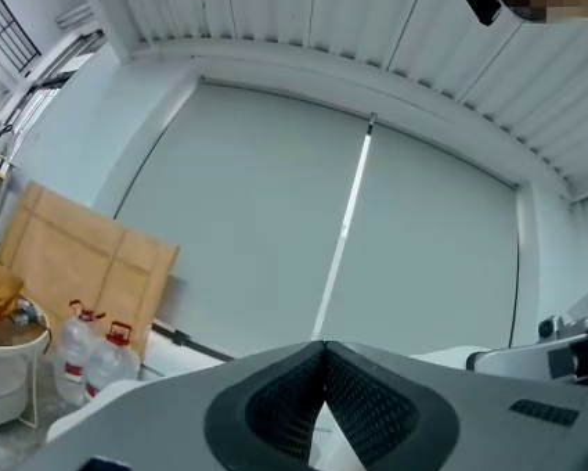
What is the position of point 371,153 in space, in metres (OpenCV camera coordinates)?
(0.654, -0.719, 1.655)

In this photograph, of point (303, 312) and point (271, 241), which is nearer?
point (303, 312)

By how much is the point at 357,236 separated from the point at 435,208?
2.499 ft

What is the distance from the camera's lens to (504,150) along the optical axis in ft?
4.593

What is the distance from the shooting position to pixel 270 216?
1.508m

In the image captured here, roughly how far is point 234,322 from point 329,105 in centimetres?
199.6

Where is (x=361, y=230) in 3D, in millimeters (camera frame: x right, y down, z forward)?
(495, -37, 1475)

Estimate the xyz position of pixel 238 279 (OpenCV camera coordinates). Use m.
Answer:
(-0.378, 0.293, 1.394)

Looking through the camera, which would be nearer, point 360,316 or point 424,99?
point 360,316

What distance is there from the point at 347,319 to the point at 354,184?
39.84 inches

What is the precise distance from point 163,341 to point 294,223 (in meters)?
1.237

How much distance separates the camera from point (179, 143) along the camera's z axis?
1.707 meters

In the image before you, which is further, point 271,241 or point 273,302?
point 271,241

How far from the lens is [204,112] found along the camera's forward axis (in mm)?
1799

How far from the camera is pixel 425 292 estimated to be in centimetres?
133.9

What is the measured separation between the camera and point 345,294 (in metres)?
1.359

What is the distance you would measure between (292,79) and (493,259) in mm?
2502

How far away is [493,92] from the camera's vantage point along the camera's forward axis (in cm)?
116.7

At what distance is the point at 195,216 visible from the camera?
1518 mm

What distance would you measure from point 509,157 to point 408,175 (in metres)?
1.254

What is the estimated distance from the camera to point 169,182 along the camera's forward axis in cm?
160.4
